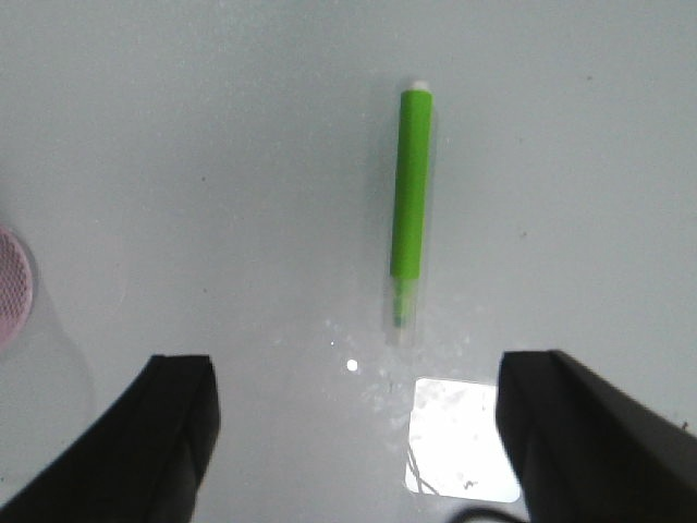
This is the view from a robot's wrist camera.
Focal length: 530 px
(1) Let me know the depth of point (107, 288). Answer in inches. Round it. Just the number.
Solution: 12
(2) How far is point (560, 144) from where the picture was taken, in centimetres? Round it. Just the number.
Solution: 28
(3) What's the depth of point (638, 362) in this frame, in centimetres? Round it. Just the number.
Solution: 27
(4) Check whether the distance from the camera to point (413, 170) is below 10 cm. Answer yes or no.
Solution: No.
